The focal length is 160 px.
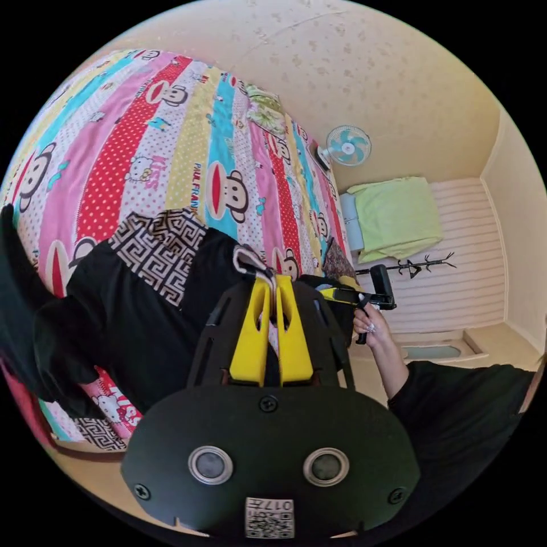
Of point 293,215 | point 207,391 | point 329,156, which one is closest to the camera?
point 207,391

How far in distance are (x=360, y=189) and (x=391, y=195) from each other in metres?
0.428

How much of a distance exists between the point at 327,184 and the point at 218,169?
1.022 meters

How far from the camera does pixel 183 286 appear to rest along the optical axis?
0.328 metres

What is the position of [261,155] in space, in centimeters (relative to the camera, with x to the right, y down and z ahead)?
(-7.0, -57.3, 60.9)

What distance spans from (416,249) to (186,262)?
244.5cm

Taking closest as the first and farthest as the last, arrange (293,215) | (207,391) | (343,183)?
(207,391), (293,215), (343,183)

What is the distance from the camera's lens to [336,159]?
1.072 metres

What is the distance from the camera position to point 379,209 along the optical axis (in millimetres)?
1728

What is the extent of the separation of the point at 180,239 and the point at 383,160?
2191 mm

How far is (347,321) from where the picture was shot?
64.2 centimetres

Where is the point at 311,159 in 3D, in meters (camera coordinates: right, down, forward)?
(0.274, -0.924, 1.021)

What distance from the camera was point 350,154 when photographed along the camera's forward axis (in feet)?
3.189

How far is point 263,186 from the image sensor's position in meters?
0.588

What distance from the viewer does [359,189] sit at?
1805 mm

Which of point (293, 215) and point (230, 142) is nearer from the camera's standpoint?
point (230, 142)

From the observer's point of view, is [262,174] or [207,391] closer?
[207,391]

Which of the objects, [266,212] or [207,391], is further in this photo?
[266,212]

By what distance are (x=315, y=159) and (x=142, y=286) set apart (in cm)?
141.6

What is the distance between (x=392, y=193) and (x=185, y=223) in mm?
2376

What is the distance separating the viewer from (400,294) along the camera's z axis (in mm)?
1955

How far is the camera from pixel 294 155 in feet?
2.743

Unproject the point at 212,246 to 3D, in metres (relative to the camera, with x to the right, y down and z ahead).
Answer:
(-0.169, -0.088, 0.401)
